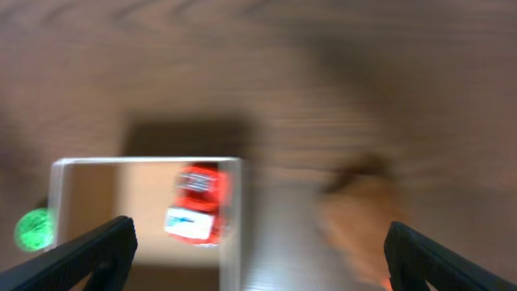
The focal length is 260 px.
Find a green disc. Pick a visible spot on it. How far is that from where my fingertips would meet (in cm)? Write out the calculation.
Where the fingertips would meet: pixel (255, 240), depth ≈ 9.5 cm
Green disc: pixel (35, 225), depth ≈ 34.2 cm
Ahead = object depth - fingertip depth = 34.2 - 9.5 = 24.7 cm
Right of the fingertips ≈ -29.1 cm
Down from the fingertips ≈ 7.3 cm
Straight-line distance = √(ahead² + right² + down²) = √(24.7² + (-29.1)² + 7.3²) = 38.9 cm
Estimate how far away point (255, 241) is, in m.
0.34
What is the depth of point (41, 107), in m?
0.39
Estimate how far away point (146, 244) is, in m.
0.36
